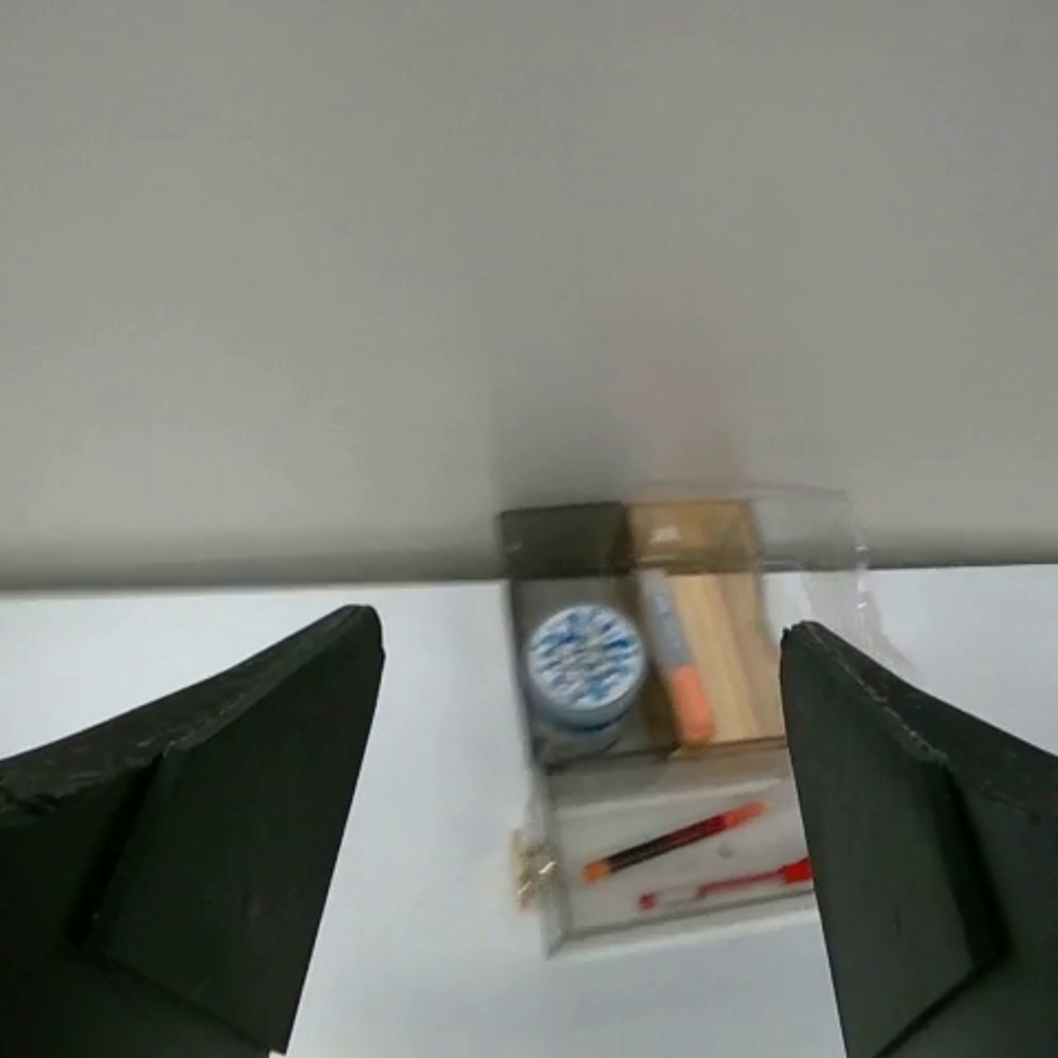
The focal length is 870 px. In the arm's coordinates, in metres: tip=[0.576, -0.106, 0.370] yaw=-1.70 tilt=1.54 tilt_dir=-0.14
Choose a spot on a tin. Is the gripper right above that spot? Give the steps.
Tin: at (585, 655)
Where the gripper would land: (452, 998)
Gap right in the picture ≈ 0.048 m
Gap up in the picture ≈ 0.155 m
Picture right, in the arm's axes = (cos(yaw), sin(yaw)) = (cos(-1.70), sin(-1.70)) = (-0.129, -0.992)
Picture up, in the arm's axes = (-sin(yaw), cos(yaw)) = (0.992, -0.129)
Move = gap right × picture right + gap up × picture up = 0.048 × (-0.129, -0.992) + 0.155 × (0.992, -0.129) = (0.148, -0.068) m
Target = tip + move = (0.576, -0.106) + (0.148, -0.068) = (0.724, -0.174) m
Length of the move = √(0.148² + (-0.068)²) = 0.163 m
Lined up (within 0.02 m)? 0.163 ≥ 0.02, so no
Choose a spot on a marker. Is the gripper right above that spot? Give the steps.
Marker: at (682, 673)
Where the gripper would land: (452, 998)
Gap right in the picture ≈ 0.119 m
Gap up in the picture ≈ 0.184 m
Picture right, in the arm's axes = (cos(yaw), sin(yaw)) = (cos(-1.70), sin(-1.70)) = (-0.129, -0.992)
Picture up, in the arm's axes = (-sin(yaw), cos(yaw)) = (0.992, -0.129)
Move = gap right × picture right + gap up × picture up = 0.119 × (-0.129, -0.992) + 0.184 × (0.992, -0.129) = (0.167, -0.142) m
Target = tip + move = (0.576, -0.106) + (0.167, -0.142) = (0.743, -0.248) m
Length of the move = √(0.167² + (-0.142)²) = 0.219 m
Lined up (within 0.02 m)? 0.219 ≥ 0.02, so no
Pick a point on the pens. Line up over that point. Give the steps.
Pens: at (675, 840)
Where the gripper would land: (452, 998)
Gap right in the picture ≈ 0.115 m
Gap up in the picture ≈ 0.084 m
Picture right, in the arm's axes = (cos(yaw), sin(yaw)) = (cos(-1.70), sin(-1.70)) = (-0.129, -0.992)
Picture up, in the arm's axes = (-sin(yaw), cos(yaw)) = (0.992, -0.129)
Move = gap right × picture right + gap up × picture up = 0.115 × (-0.129, -0.992) + 0.084 × (0.992, -0.129) = (0.068, -0.125) m
Target = tip + move = (0.576, -0.106) + (0.068, -0.125) = (0.644, -0.231) m
Length of the move = √(0.068² + (-0.125)²) = 0.142 m
Lined up before the move (within 0.02 m)? 0.142 ≥ 0.02, so no
